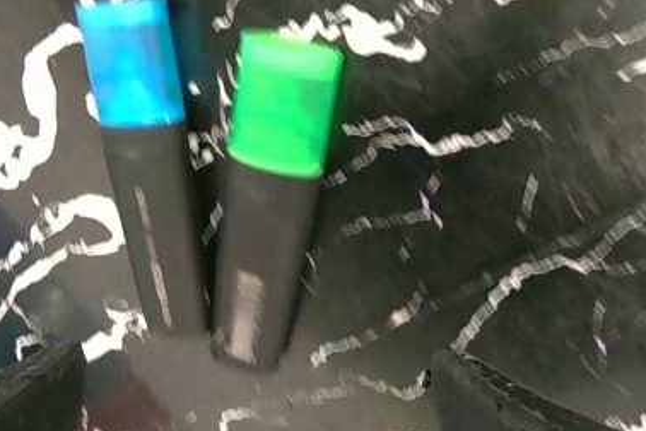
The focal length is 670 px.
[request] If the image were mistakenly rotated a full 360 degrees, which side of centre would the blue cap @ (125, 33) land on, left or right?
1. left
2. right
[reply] 1.
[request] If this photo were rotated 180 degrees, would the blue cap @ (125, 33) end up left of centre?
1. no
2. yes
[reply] 1.
